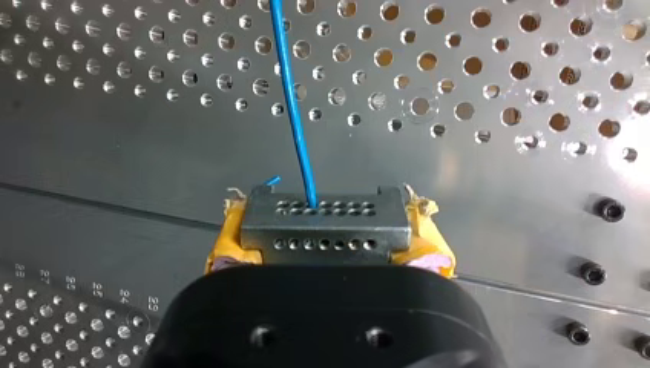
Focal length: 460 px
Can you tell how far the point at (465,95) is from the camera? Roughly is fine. About 21 cm
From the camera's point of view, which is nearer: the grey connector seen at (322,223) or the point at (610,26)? The grey connector seen at (322,223)
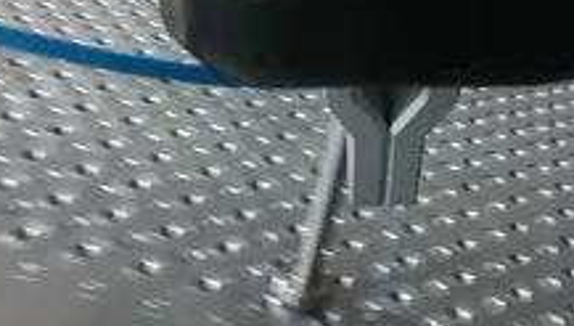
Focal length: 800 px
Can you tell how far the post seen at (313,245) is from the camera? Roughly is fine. About 24 cm
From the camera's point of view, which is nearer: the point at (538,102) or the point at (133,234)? The point at (133,234)
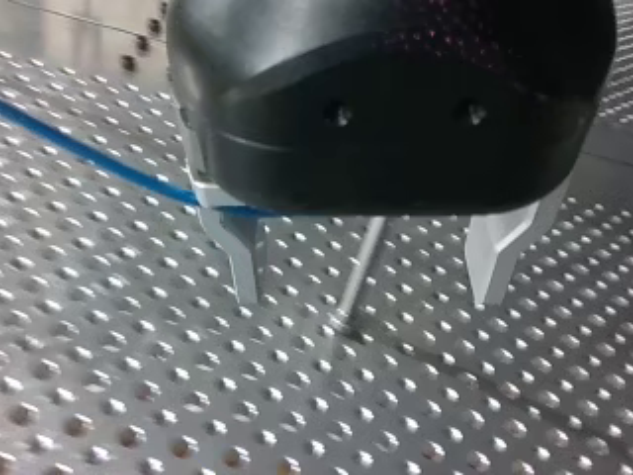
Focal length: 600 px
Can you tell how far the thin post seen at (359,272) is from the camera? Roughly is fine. About 26 cm
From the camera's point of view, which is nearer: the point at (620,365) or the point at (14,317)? The point at (14,317)
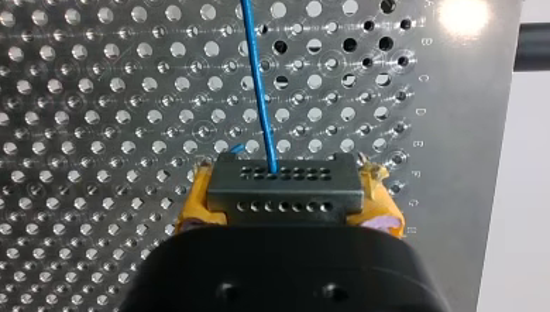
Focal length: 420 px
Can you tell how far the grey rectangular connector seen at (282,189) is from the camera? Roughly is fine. About 12 cm
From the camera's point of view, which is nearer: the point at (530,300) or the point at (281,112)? The point at (281,112)
